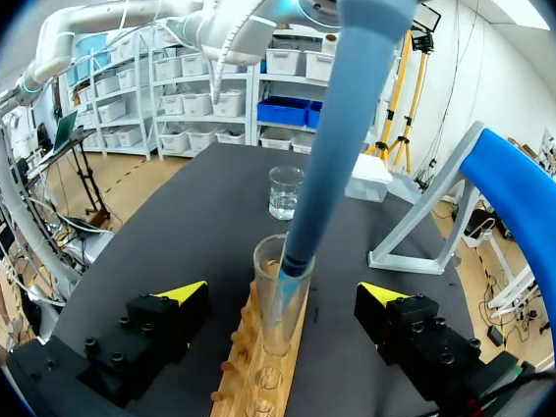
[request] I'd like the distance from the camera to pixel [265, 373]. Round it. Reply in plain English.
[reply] From where the picture was taken, pixel [265, 373] is about 16 cm away.
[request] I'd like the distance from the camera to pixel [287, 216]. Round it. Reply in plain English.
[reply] From where the picture was taken, pixel [287, 216] is about 39 cm away.
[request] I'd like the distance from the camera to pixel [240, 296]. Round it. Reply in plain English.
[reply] From where the picture was taken, pixel [240, 296] is about 26 cm away.
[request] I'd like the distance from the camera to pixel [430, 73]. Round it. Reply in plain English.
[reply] From where the picture was taken, pixel [430, 73] is about 138 cm away.
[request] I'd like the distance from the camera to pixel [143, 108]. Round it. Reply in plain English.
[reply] From where the picture was taken, pixel [143, 108] is about 216 cm away.
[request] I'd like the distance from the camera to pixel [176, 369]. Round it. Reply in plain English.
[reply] From where the picture was taken, pixel [176, 369] is about 17 cm away.
